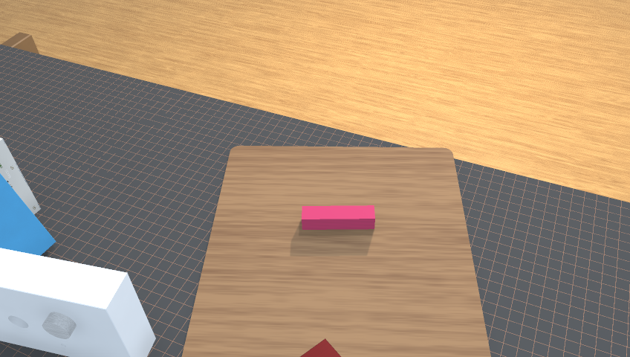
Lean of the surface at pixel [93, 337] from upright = 0°
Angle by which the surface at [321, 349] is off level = 0°
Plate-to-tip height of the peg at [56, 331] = 1.0 cm
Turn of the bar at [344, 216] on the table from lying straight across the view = 1°
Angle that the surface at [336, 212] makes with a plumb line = 90°
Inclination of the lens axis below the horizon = 44°
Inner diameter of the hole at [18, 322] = 1.9 cm
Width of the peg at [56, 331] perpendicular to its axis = 2.4 cm
